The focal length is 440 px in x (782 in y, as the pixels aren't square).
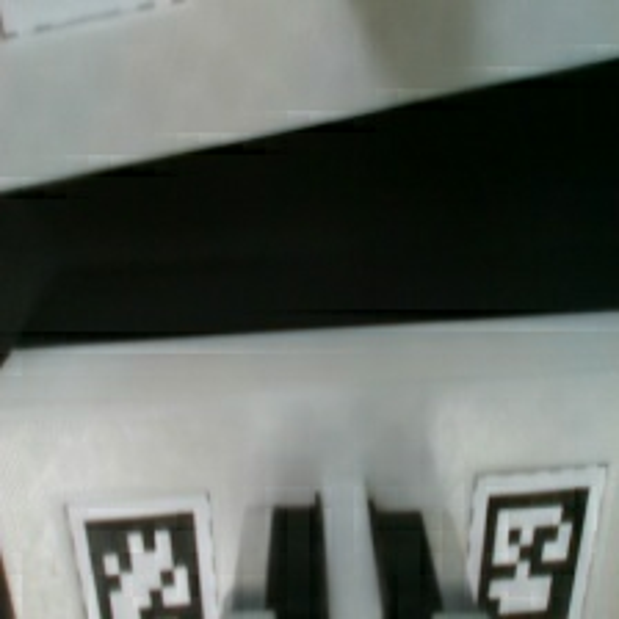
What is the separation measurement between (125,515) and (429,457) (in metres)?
0.050

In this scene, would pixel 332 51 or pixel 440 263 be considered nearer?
pixel 332 51

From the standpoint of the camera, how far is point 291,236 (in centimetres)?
8.1

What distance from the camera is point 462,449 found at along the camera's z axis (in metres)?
0.071

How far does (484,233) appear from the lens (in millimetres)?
83

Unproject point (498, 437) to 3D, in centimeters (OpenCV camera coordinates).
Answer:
(3.0, 1.2, 7.1)

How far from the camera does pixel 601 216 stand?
0.083 metres

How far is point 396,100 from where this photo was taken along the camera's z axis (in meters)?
0.065

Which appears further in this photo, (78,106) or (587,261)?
(587,261)

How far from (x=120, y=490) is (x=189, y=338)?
0.057ft

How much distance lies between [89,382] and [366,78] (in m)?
0.050

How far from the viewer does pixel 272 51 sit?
0.062 meters

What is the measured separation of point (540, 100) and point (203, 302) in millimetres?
64

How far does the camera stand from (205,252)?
0.081 m

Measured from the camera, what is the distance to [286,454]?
7.0 centimetres

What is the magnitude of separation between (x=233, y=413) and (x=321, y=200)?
2.7 centimetres

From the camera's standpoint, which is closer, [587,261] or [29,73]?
[29,73]

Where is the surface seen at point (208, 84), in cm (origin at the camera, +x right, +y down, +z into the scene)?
(-1.5, -1.8, 6.3)

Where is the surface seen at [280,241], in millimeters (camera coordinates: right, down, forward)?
(-6, -7, 82)

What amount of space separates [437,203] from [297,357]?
0.032 m

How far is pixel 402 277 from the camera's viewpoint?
84mm
